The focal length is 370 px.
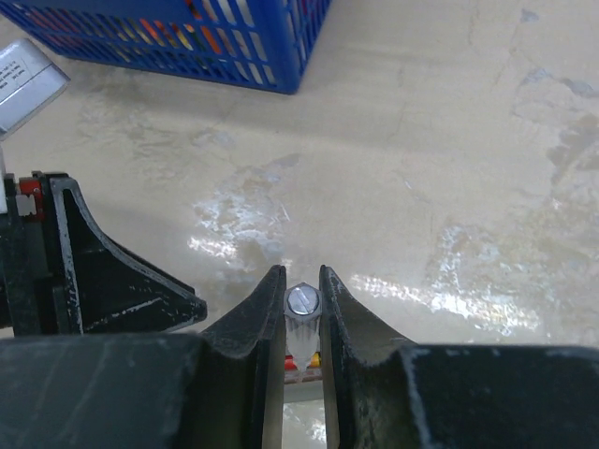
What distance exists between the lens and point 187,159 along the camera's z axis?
38.1 cm

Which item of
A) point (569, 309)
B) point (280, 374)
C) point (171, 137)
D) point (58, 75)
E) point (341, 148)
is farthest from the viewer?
point (171, 137)

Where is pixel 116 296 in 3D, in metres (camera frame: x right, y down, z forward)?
(-0.106, 0.037, 0.204)

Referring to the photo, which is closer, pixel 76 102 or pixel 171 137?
pixel 171 137

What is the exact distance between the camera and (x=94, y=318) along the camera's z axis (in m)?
0.20

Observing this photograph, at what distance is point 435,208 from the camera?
0.32 meters

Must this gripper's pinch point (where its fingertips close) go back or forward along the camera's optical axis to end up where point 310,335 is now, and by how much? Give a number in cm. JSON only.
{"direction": "back", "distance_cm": 2.1}

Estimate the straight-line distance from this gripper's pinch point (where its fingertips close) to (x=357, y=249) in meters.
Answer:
0.18

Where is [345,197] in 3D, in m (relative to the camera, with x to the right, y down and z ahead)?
(0.035, -0.030, 0.337)

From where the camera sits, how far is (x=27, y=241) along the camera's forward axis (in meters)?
0.17

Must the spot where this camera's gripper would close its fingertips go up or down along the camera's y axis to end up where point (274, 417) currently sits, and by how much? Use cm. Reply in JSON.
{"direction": "down", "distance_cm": 2.4}

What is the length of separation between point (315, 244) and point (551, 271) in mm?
191

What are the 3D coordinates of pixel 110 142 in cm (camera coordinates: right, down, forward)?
(-21.8, -9.7, 40.6)

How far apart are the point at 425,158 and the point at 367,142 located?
0.182 ft

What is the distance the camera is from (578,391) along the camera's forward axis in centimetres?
3.1

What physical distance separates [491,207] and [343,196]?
12.7cm

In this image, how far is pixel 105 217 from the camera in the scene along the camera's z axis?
1.244 feet

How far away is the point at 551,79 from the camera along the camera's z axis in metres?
0.33

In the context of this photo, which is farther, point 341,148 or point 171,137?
point 171,137

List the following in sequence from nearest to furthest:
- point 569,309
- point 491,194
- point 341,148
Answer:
point 569,309 < point 491,194 < point 341,148

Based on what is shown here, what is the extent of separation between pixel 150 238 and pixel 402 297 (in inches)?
9.68

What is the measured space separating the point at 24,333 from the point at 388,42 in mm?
385

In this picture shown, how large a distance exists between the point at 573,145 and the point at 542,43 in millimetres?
110

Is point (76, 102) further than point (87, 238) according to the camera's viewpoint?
Yes

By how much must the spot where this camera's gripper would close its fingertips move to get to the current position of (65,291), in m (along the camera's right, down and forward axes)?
(-0.118, 0.012, 0.031)

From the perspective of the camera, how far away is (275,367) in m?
0.08

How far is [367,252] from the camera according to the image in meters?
0.32
